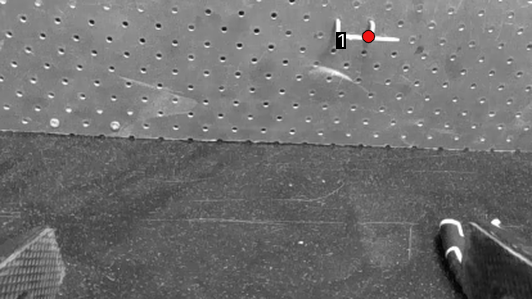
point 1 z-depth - 336 mm
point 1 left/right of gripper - Right
